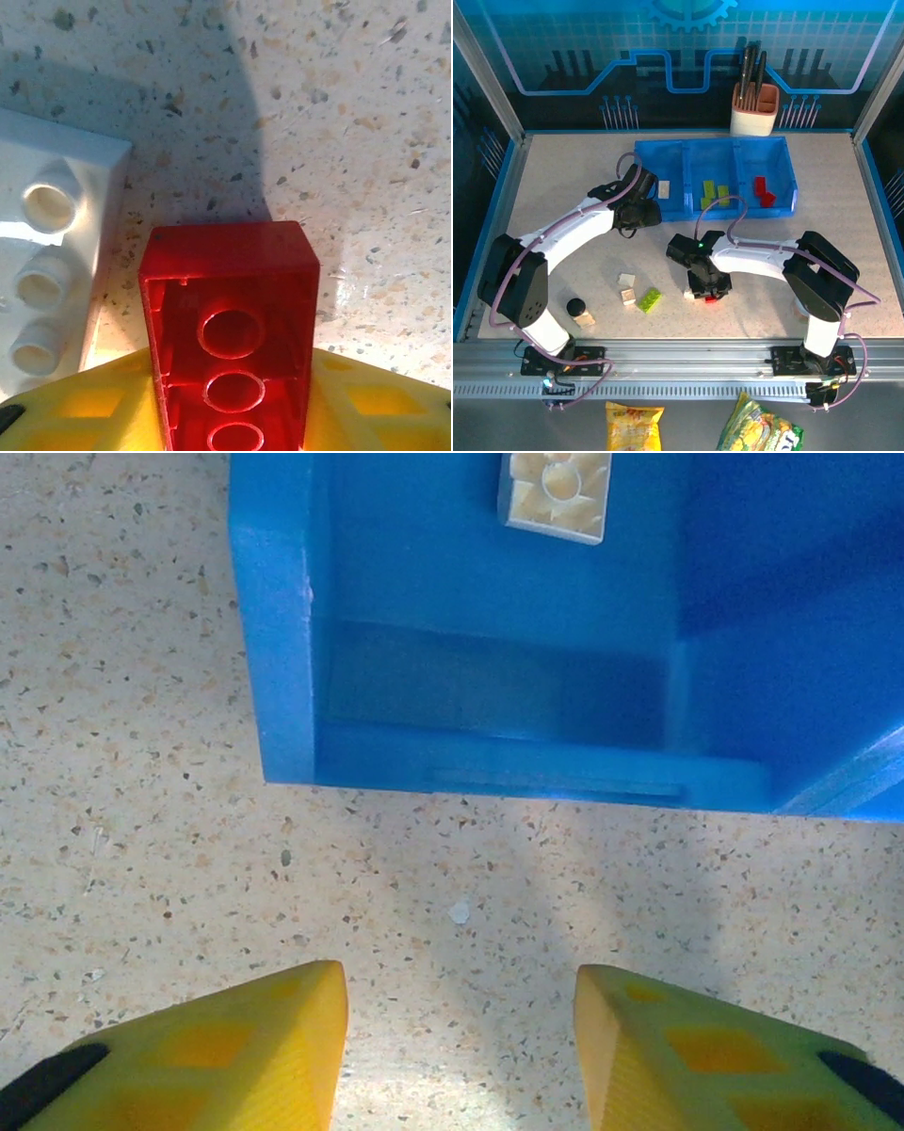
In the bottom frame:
Q: In the wrist image, what vertical offset does the square cream brick at pixel (558, 486) have from the end effector's pointing axis, in millimetres? A rough figure will do. Spell it out.
A: up by eighty millimetres
Q: Estimate the sideways and vertical offset of the translucent blue plastic tray at pixel (276, 635) from the gripper's line of sight. Answer in millimetres. A rough figure will do. Spell it out.
A: left by thirty-one millimetres, up by fifty-four millimetres
Q: Checking alignment with the square cream brick at pixel (558, 486): does the arm go left or right?
A: right
